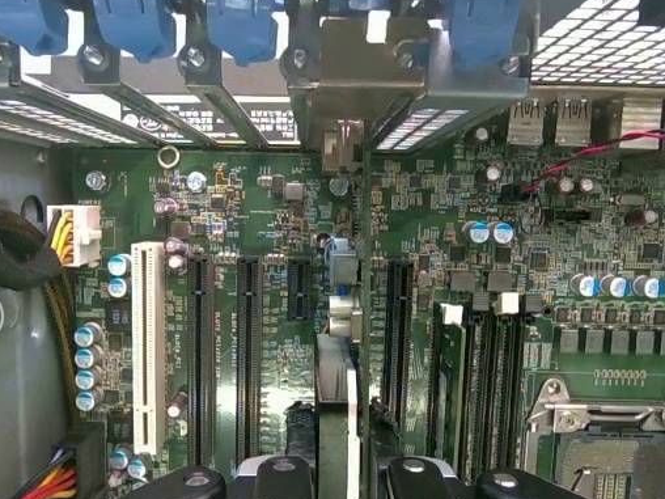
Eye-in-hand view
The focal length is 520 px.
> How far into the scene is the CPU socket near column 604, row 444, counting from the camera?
0.222 meters.
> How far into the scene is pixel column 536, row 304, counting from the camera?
0.201 meters.
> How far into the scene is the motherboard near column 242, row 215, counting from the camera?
0.212 meters.
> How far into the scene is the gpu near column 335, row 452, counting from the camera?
0.127 meters.
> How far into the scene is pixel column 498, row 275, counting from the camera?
0.214 meters.
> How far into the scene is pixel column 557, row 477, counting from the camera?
0.222 meters.
